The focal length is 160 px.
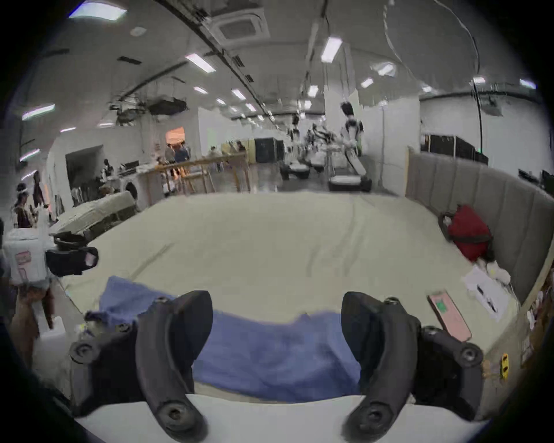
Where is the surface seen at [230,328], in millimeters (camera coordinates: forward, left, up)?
(259, 88, -201)

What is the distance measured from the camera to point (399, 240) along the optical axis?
0.50 m

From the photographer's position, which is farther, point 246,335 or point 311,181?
point 311,181

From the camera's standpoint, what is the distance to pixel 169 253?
1.610 feet

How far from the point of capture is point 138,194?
2048 mm

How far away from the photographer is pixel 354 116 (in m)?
2.03

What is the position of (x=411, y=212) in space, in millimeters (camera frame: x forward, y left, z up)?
(716, -748, 51)

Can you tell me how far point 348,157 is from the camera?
2.31 metres

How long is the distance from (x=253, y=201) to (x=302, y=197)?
31.2 centimetres

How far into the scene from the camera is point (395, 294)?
300mm

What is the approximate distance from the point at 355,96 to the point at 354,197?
3.20 meters

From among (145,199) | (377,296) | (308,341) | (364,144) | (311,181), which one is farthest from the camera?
(311,181)

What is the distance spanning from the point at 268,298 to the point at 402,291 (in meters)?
0.33

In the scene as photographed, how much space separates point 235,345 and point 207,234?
467mm

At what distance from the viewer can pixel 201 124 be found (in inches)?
228.71

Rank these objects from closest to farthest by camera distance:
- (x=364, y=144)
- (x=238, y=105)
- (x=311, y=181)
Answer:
1. (x=364, y=144)
2. (x=311, y=181)
3. (x=238, y=105)

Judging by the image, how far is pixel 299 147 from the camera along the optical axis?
3.62 m

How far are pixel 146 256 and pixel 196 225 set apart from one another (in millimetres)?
279

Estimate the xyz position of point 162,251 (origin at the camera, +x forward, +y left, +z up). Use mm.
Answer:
(500, 421, -108)

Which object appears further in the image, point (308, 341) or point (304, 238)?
point (304, 238)

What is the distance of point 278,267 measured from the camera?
0.43 m

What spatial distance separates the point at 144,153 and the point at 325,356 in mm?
8789

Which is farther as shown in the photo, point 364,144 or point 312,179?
point 312,179
